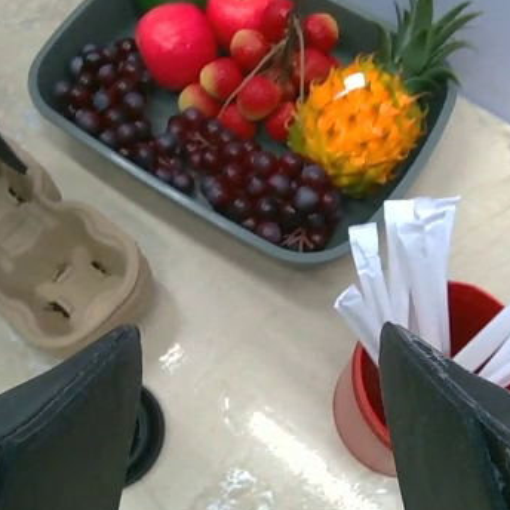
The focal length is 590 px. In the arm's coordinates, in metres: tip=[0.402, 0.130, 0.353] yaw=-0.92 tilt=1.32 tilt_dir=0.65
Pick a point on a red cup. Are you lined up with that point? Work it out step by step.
Red cup: pixel (472, 309)
Spot straight below the gripper: (267, 474)
Error right in the image ≈ 0.125 m
Error up in the image ≈ 0.080 m
Image right, in the arm's axes = (cos(yaw), sin(yaw)) = (cos(-0.92), sin(-0.92)) = (0.606, -0.796)
Image up, in the arm's axes = (-sin(yaw), cos(yaw)) = (0.796, 0.606)
Move = error right * image right + error up * image up = 0.125 * (0.606, -0.796) + 0.080 * (0.796, 0.606) = (0.139, -0.051) m
Target = tip + move = (0.402, 0.130) + (0.139, -0.051) = (0.541, 0.079) m
Length of the move = sqrt(0.139^2 + (-0.051)^2) = 0.148 m
Lined up (within 0.02 m)? 0.148 >= 0.02, so no
